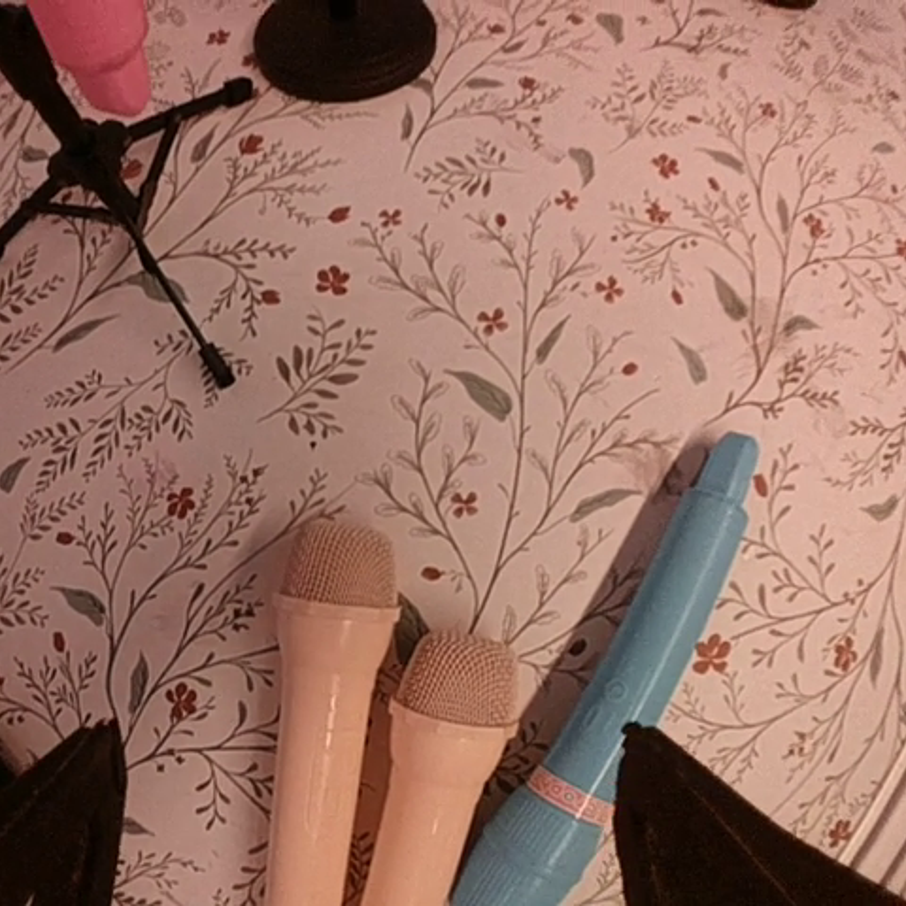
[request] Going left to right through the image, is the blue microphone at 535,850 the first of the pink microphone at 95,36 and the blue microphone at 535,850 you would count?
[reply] no
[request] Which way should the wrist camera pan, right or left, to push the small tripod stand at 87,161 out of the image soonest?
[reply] right
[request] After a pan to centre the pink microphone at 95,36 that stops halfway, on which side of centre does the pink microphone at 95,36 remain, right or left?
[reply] left
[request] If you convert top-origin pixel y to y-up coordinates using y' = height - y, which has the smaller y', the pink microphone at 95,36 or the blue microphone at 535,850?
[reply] the blue microphone
